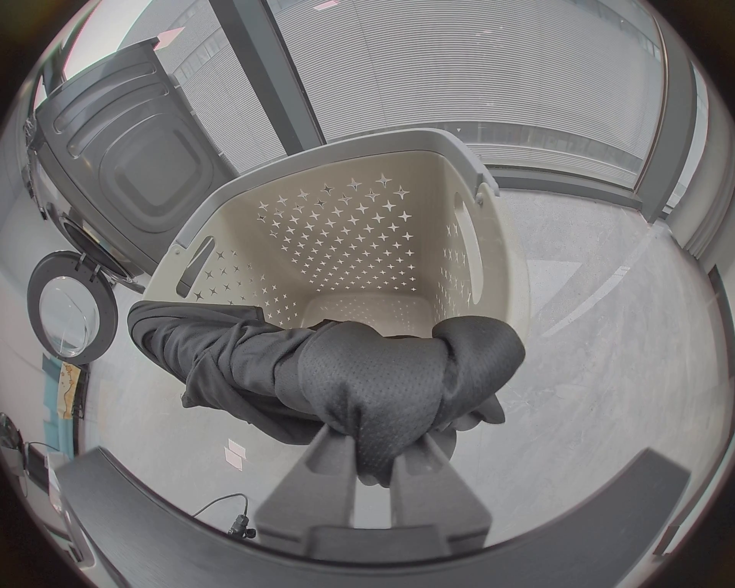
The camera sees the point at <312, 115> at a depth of 21 inches.
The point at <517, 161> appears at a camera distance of 22 inches.
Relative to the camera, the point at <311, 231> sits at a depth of 13 inches.
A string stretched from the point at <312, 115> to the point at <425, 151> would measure 25 inches.
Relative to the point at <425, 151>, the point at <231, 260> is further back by 5 inches.
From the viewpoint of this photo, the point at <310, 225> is 13 inches away.
